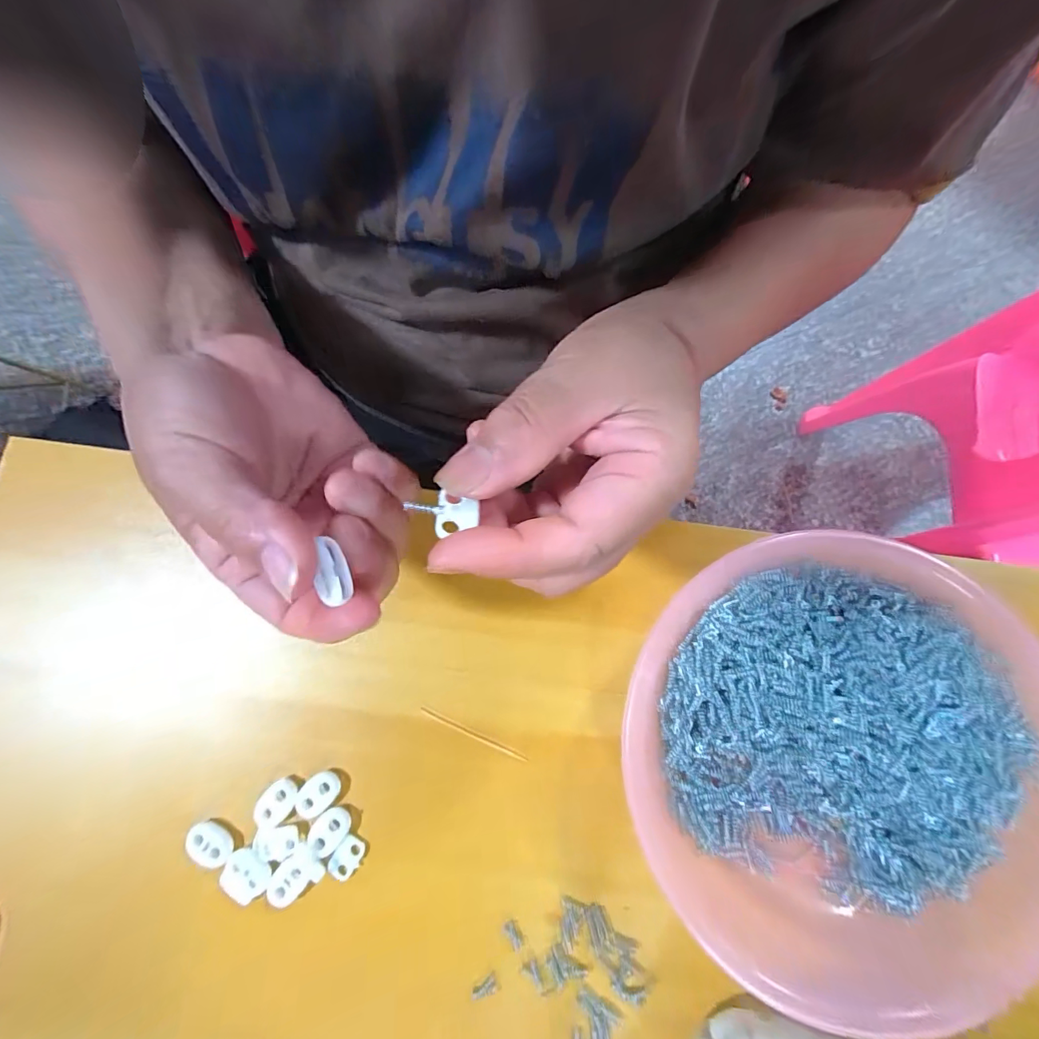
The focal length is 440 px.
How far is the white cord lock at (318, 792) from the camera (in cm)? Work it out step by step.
Endpoints: (297, 815), (338, 774)
Actual size ≈ 2.8 cm
Size in pixels = √((338 − 297)² + (815 − 774)²) = 58 px
Distance = focal length × actual size ÷ size in pixels = 440 × 2.8 ÷ 58 = 21.2 cm
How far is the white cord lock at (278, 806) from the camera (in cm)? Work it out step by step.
Endpoints: (255, 824), (297, 784)
Actual size ≈ 2.8 cm
Size in pixels = √((297 − 255)² + (824 − 784)²) = 58 px
Distance = focal length × actual size ÷ size in pixels = 440 × 2.8 ÷ 58 = 21.2 cm
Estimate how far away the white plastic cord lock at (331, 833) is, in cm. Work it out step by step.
Endpoints: (348, 810), (311, 852)
Actual size ≈ 2.6 cm
Size in pixels = √((348 − 311)² + (852 − 810)²) = 56 px
Distance = focal length × actual size ÷ size in pixels = 440 × 2.6 ÷ 56 = 20.4 cm
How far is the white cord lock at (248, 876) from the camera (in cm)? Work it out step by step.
Endpoints: (261, 854), (229, 897)
Actual size ≈ 2.5 cm
Size in pixels = √((261 − 229)² + (897 − 854)²) = 54 px
Distance = focal length × actual size ÷ size in pixels = 440 × 2.5 ÷ 54 = 20.4 cm
